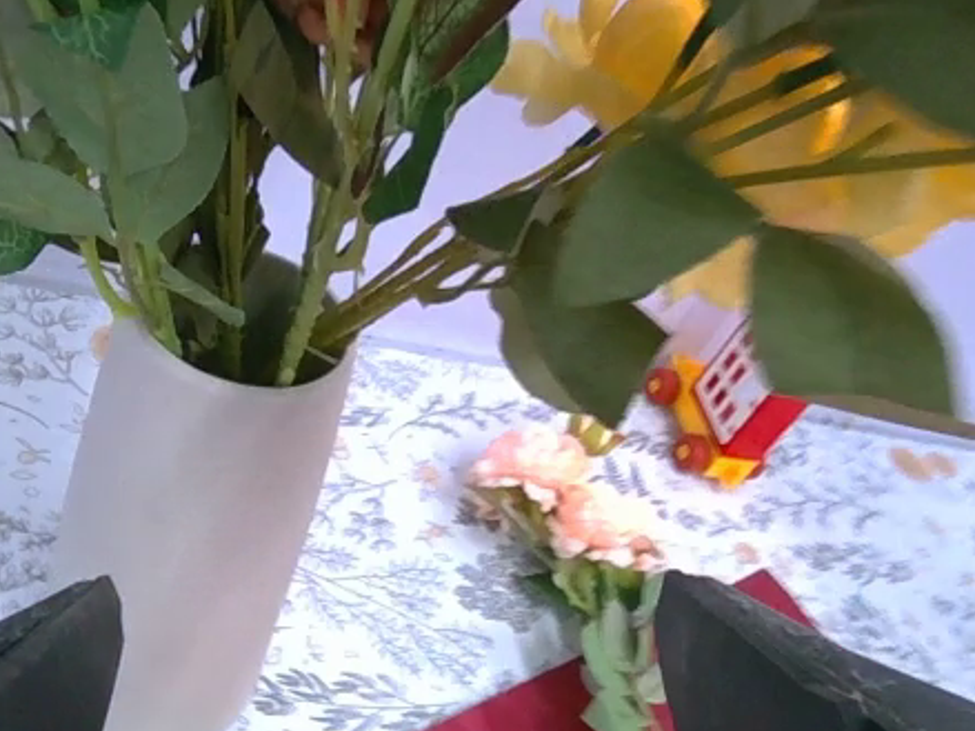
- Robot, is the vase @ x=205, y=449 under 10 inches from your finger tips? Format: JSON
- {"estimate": true}
